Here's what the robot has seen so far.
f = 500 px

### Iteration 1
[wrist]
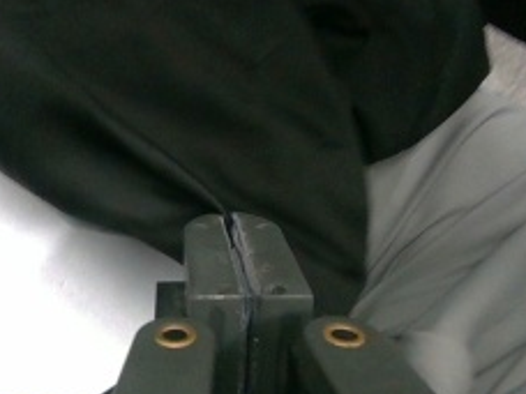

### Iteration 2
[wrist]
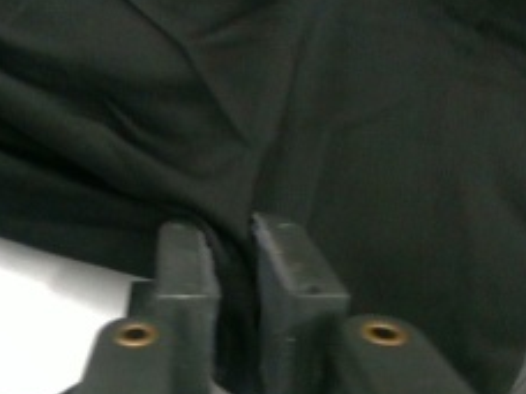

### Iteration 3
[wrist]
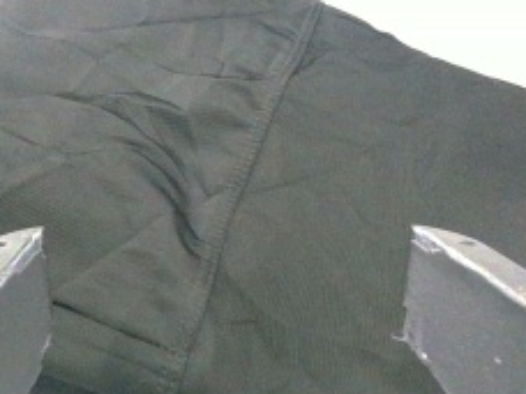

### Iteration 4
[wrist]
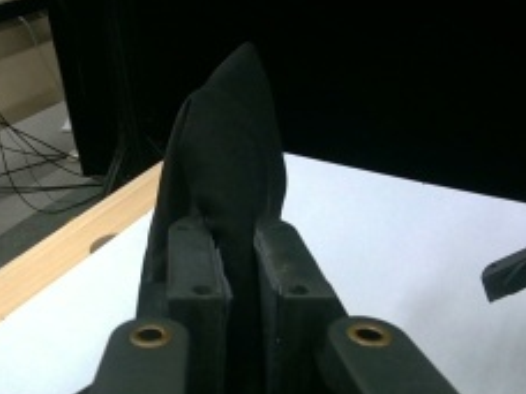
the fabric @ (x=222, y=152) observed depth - 127 millimetres
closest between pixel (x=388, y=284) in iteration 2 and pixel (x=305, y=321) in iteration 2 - pixel (x=305, y=321) in iteration 2
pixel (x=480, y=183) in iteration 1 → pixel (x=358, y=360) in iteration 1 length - 234 millimetres
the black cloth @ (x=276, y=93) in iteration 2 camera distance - 156 millimetres
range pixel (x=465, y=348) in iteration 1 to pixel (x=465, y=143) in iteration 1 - 129 millimetres
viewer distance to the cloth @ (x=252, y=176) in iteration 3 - 177 millimetres
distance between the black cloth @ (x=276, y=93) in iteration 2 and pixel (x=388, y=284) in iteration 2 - 66 millimetres
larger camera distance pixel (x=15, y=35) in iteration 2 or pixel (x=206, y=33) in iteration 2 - pixel (x=206, y=33) in iteration 2
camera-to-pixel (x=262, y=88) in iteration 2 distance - 155 millimetres
